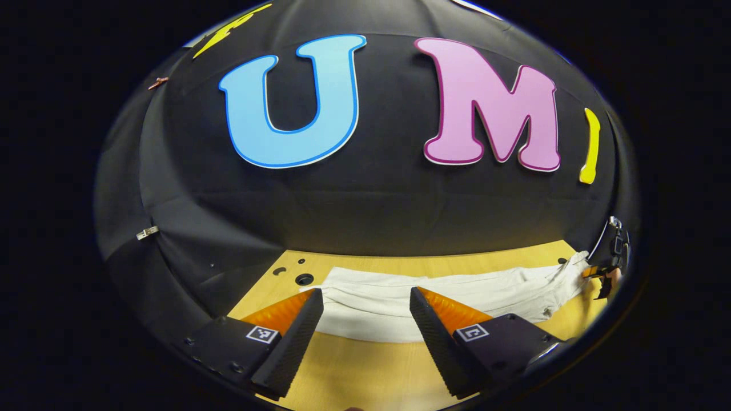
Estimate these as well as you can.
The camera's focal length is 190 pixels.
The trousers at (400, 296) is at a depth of 377 mm.
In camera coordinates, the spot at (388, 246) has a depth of 474 mm.
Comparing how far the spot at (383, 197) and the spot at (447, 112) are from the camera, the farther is the spot at (383, 197).
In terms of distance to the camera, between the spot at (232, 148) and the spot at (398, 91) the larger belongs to the spot at (232, 148).
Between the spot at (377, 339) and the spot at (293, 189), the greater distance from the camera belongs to the spot at (293, 189).
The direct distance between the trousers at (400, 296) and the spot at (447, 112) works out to 441 mm.
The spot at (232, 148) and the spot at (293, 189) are 198 mm apart.
